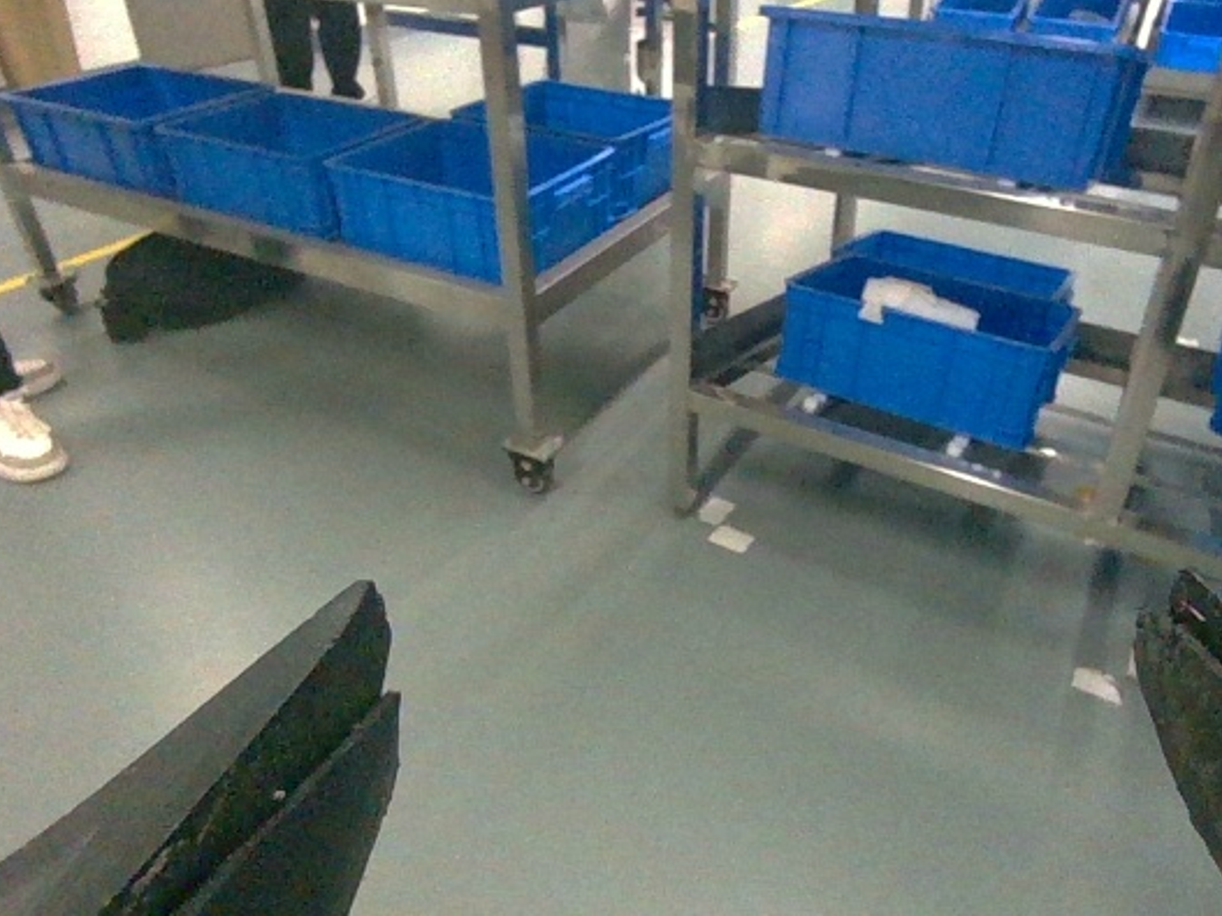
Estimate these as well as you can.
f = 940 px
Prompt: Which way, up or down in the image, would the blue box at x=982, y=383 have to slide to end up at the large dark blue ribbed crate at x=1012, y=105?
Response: up

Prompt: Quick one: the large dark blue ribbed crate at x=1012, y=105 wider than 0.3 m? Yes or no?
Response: no

